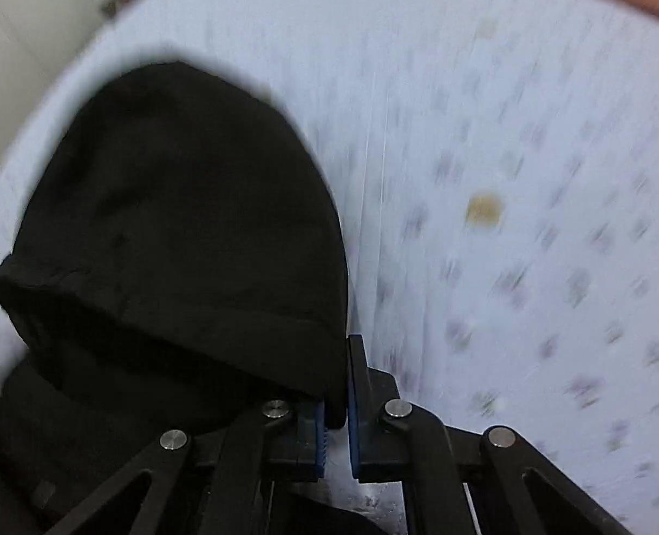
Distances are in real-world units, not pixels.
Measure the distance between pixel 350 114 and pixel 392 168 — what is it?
5.7cm

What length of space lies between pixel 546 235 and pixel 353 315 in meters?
0.106

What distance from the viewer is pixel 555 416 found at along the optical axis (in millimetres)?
110

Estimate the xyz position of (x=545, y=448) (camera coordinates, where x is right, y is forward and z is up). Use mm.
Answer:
(92, 105, -78)

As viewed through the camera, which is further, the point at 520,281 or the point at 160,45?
the point at 160,45

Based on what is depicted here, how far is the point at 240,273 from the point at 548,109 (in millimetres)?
223

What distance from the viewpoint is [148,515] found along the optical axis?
0.043 metres

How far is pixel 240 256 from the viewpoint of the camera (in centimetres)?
14.0

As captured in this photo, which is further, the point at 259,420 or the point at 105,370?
the point at 105,370

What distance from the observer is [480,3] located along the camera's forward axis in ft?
0.823

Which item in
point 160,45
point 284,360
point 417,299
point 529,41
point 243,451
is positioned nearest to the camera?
point 243,451

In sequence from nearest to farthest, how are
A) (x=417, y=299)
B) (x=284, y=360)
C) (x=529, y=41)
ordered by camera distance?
(x=284, y=360), (x=417, y=299), (x=529, y=41)

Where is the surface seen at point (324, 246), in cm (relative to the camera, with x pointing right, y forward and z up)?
(-0.2, 13.6, 0.8)

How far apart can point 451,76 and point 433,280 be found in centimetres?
16.2

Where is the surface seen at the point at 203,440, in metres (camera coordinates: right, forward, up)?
(-0.032, 0.072, -0.044)

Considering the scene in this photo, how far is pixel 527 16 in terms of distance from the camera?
0.231 m

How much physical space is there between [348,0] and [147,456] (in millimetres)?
423

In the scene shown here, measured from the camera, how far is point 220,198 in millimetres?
153

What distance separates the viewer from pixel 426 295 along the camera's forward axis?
5.71 inches

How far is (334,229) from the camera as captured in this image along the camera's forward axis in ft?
0.463

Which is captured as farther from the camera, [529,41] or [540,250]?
[529,41]

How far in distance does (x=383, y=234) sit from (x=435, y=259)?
29 millimetres

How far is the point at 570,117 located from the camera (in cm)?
16.9
